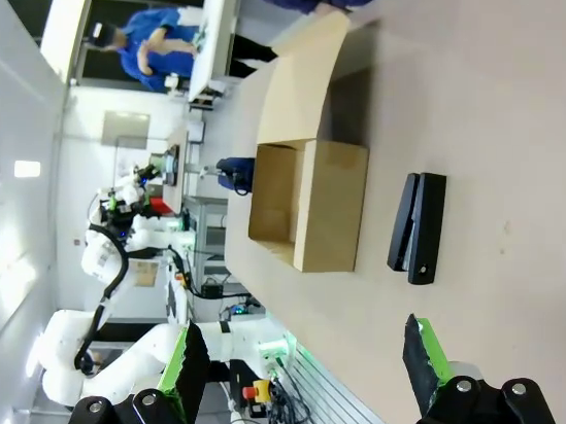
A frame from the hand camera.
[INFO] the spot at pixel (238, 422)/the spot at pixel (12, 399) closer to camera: spot at pixel (238, 422)
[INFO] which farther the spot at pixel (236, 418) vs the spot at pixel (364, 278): spot at pixel (236, 418)
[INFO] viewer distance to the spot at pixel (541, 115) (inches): 10.6
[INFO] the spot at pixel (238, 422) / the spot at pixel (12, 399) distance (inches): 133.4
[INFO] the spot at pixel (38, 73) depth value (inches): 142.9
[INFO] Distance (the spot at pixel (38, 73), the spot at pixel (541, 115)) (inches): 192.6
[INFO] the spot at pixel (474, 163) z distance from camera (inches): 13.6
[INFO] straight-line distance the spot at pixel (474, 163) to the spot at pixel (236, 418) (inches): 45.6
